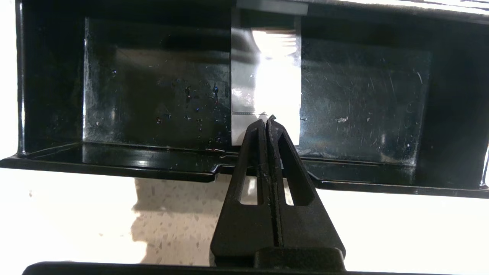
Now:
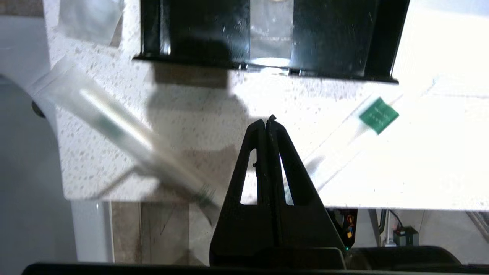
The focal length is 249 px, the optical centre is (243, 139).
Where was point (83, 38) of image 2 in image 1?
out of view
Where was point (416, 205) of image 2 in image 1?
out of view
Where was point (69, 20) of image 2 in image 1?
out of view
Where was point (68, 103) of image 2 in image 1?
out of view
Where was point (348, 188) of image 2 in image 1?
out of view
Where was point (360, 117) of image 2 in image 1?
out of view
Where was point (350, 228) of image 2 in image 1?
out of view
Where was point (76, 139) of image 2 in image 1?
out of view
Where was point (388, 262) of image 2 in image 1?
out of view
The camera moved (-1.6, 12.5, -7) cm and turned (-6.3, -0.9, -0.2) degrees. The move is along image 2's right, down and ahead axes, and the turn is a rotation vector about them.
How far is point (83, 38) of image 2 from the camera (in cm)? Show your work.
Match in image 1: out of view, so can't triangulate
Estimated depth ≈ 22.3 cm
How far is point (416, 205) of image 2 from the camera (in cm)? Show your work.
Match in image 1: out of view, so can't triangulate
Estimated depth ≈ 27.8 cm
